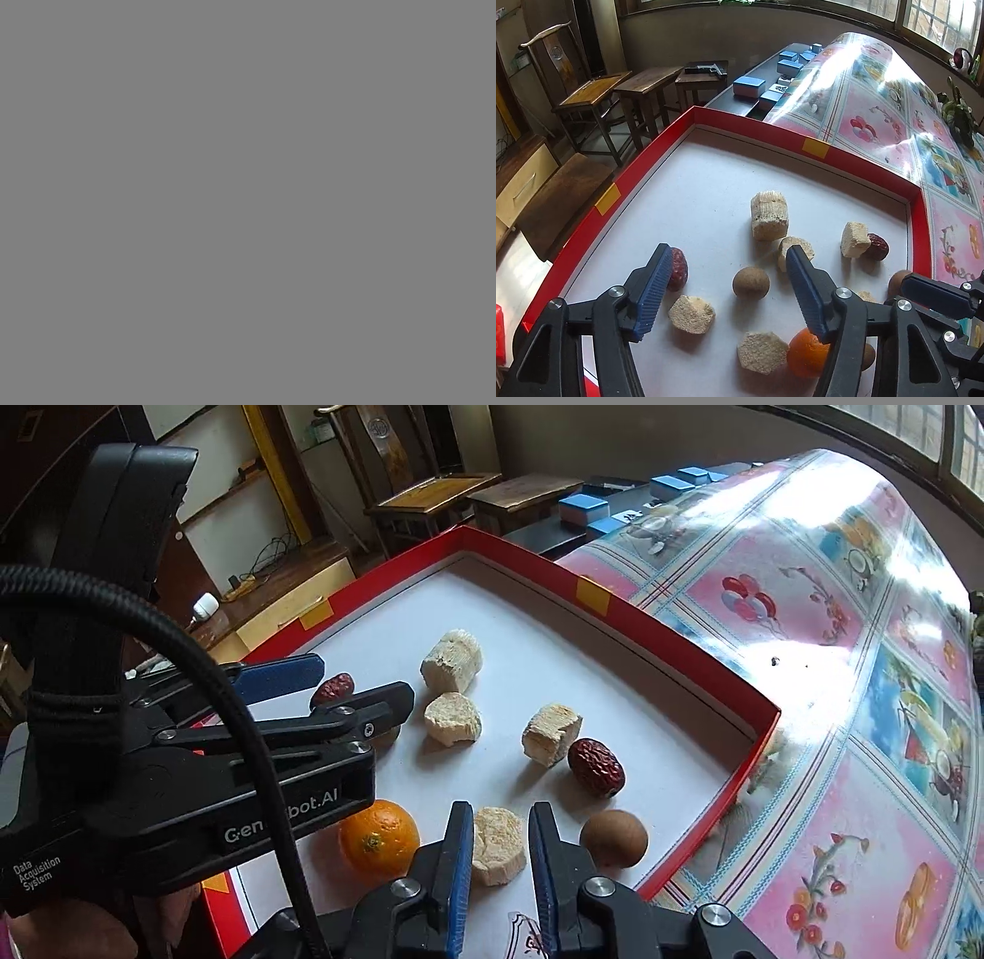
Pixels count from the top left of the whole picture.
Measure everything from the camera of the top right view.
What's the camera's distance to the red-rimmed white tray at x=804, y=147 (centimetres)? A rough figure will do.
21 centimetres
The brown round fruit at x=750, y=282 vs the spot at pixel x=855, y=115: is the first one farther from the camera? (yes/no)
no
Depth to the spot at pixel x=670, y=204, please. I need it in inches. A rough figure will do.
7 inches
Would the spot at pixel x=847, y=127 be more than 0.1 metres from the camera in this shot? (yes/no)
yes
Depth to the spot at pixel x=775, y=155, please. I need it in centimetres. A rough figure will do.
22 centimetres
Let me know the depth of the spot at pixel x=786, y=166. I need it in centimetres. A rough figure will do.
21 centimetres
